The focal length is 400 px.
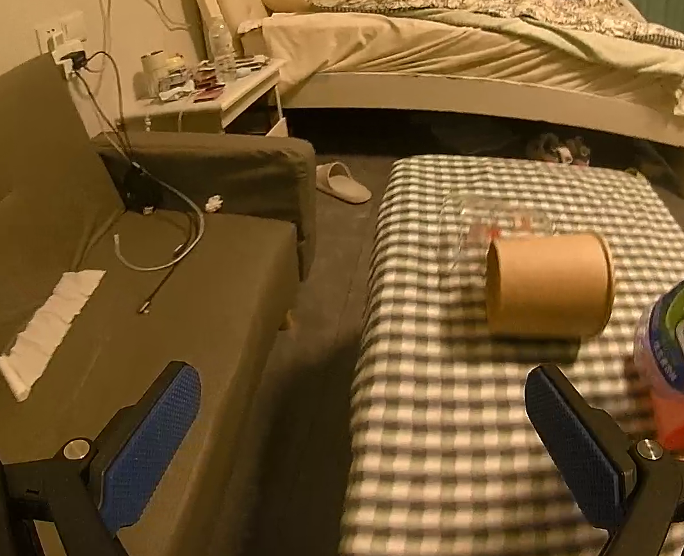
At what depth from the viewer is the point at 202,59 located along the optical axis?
1.32 metres

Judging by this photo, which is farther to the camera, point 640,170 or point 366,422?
point 640,170

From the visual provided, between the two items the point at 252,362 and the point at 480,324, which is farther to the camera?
the point at 252,362

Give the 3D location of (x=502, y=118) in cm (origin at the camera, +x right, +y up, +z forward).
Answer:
(68.3, 67.6, 148.7)

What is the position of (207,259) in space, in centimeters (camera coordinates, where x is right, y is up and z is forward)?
(-25.3, 3.3, 71.0)

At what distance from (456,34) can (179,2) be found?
1.00 meters

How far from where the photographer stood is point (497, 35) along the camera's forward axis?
107.6 centimetres

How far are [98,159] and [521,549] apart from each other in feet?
3.28

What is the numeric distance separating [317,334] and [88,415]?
573mm

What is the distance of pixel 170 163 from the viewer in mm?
788

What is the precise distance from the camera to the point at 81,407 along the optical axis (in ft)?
1.60

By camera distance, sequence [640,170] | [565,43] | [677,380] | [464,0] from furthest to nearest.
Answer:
1. [640,170]
2. [464,0]
3. [565,43]
4. [677,380]

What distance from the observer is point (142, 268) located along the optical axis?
0.70m

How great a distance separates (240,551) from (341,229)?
0.94 meters

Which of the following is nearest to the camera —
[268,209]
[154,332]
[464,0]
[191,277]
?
[154,332]

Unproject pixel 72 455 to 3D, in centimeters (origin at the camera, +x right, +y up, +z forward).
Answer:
(-6.0, -4.0, 6.6)

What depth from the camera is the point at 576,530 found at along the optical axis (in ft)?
0.59

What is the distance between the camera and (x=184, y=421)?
0.332ft

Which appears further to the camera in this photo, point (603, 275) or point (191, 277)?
point (191, 277)

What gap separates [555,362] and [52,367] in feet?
2.37

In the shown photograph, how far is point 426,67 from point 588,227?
1.06 m

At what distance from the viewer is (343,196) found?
4.372ft

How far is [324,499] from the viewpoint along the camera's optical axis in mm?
665
